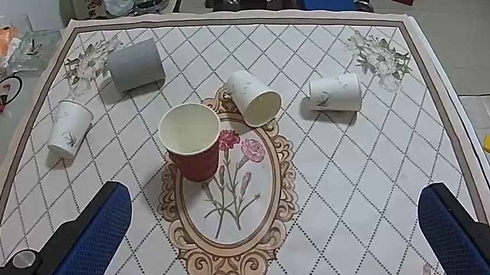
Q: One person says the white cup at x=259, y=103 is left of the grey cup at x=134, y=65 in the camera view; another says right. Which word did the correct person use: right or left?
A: right
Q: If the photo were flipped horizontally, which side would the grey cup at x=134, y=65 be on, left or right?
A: right
